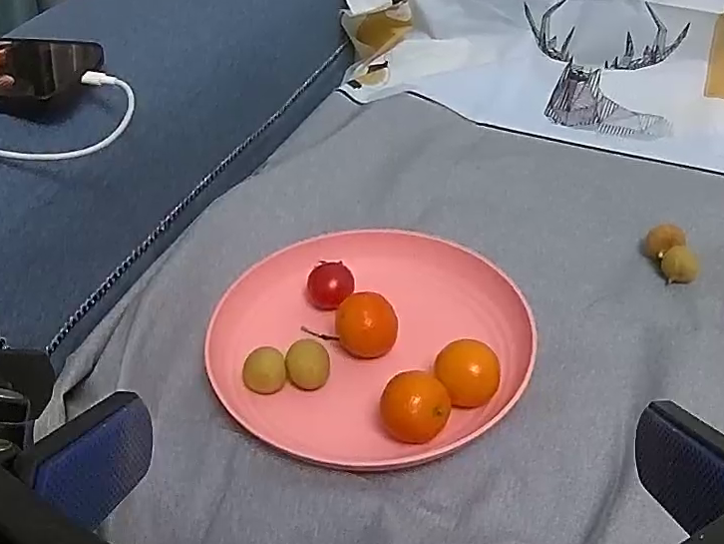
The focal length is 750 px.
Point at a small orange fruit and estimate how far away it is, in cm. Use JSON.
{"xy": [415, 403], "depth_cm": 39.3}
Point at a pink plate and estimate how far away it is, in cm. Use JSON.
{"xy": [443, 290], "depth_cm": 50.0}
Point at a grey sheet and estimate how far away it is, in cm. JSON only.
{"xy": [543, 511], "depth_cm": 36.8}
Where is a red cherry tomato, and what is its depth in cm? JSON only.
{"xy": [332, 281], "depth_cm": 48.9}
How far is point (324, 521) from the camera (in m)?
0.364
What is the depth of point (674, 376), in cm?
43.7
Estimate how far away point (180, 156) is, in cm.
53.5
